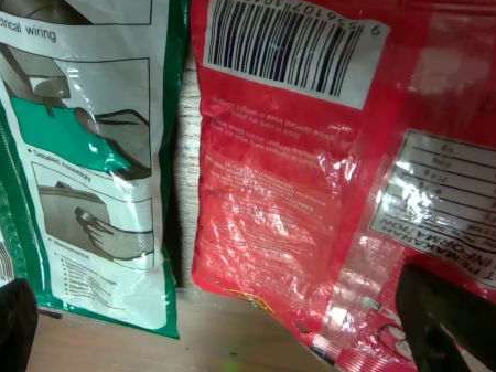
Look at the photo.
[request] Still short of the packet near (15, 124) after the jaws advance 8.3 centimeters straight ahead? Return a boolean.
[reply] False
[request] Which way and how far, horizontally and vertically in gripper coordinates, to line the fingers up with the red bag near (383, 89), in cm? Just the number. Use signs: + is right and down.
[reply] 3.9, -5.5
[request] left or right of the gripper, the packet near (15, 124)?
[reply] left
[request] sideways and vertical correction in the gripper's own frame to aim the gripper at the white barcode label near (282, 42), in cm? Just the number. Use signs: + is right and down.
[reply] 1.8, -6.4
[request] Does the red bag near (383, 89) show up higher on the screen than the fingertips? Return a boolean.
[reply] True
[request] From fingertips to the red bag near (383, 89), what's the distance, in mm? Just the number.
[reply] 68
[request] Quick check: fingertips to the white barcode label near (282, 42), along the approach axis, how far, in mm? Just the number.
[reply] 16
